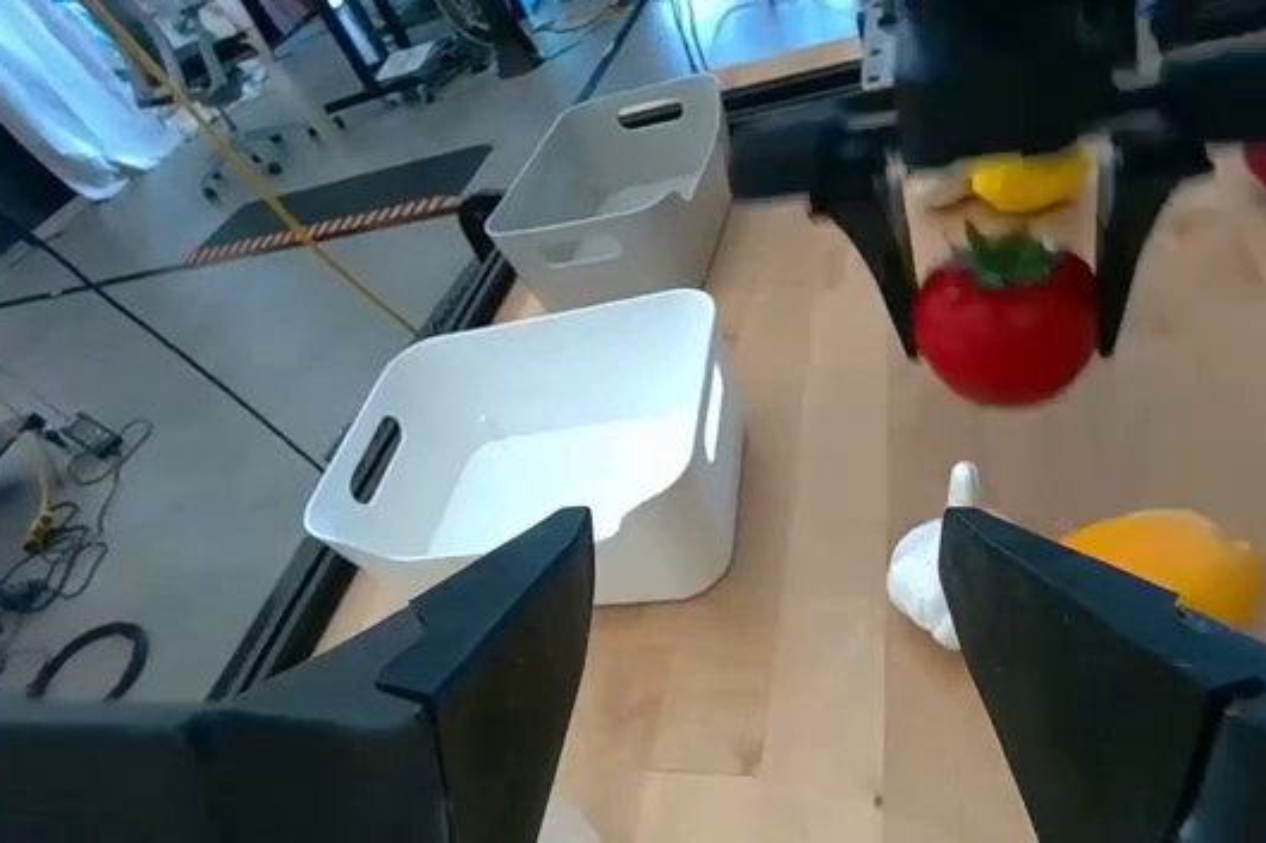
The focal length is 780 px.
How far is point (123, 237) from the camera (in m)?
3.837
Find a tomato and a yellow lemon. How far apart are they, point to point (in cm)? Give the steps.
Tomato: at (1006, 306), depth ≈ 27.6 cm
Yellow lemon: at (1164, 545), depth ≈ 25.9 cm
Difference across the image ≈ 9.5 cm
Depth difference = 27.6 − 25.9 = 1.7 cm
Distance = √(difference across the image² + depth difference²) = √(9.5² + 1.7²) = 9.7 cm
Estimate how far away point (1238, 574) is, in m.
0.257
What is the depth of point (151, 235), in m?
3.723
